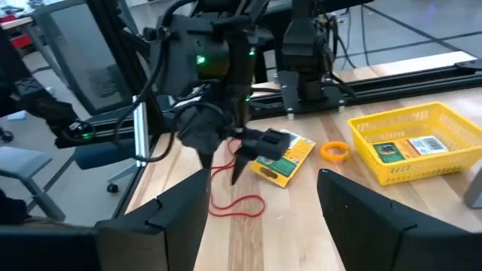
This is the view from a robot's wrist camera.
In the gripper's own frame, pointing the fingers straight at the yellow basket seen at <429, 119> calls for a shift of 30.3 cm right and 6.0 cm down.
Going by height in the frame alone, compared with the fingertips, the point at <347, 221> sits lower.
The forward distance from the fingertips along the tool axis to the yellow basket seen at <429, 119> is 29.3 cm.
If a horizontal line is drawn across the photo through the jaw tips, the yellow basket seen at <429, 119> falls above it.
